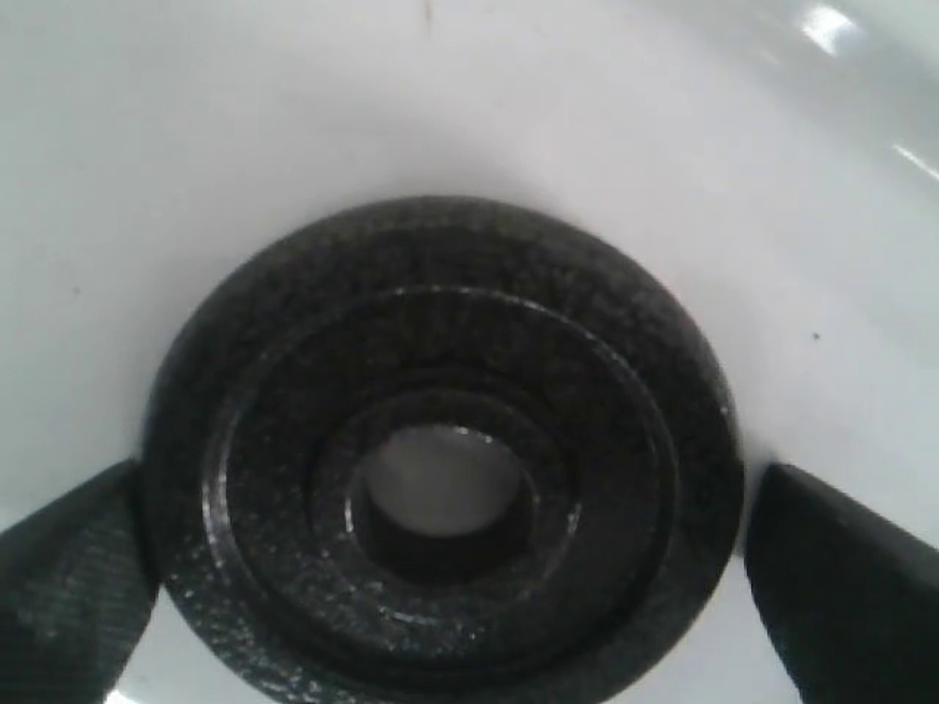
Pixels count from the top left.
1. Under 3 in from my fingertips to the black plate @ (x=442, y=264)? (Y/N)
Y
